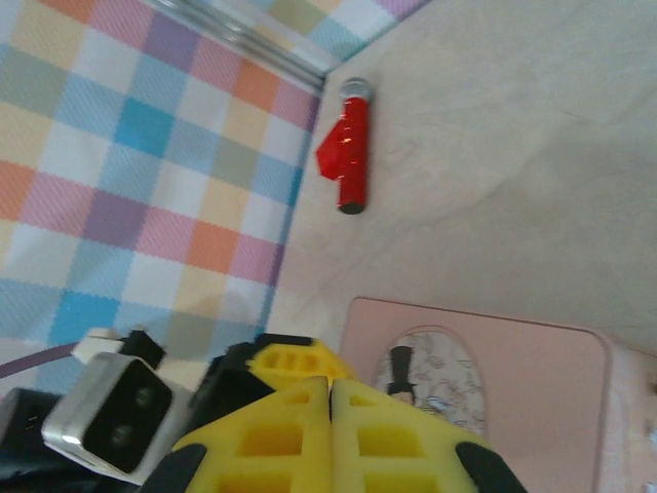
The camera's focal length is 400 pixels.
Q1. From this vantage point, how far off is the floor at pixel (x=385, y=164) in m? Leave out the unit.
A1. 0.577

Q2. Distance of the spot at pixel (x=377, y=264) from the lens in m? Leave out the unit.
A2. 0.532

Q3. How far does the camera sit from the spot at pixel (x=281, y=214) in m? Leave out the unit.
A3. 0.861

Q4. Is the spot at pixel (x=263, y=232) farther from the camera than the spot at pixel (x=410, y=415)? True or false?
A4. True.

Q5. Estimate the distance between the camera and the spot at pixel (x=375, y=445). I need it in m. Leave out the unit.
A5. 0.073

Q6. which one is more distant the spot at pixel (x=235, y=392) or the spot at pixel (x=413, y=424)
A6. spot at pixel (x=235, y=392)

